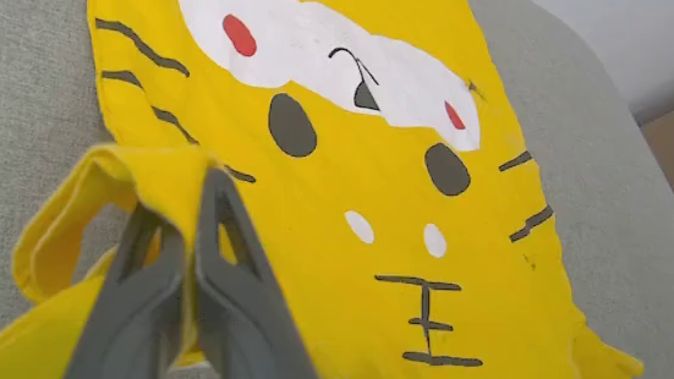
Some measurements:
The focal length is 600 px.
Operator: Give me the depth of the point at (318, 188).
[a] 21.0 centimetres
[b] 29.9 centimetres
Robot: b
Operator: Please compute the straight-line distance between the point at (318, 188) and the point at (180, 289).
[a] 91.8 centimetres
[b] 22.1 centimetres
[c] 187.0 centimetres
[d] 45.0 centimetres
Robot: b
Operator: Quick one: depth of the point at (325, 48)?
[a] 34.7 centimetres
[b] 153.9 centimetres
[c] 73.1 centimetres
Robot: a
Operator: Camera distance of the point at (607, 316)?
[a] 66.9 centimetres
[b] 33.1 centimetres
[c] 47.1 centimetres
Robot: c
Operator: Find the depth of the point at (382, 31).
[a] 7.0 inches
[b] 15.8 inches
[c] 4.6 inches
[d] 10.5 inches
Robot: b
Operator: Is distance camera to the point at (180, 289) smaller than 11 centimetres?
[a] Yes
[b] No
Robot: a
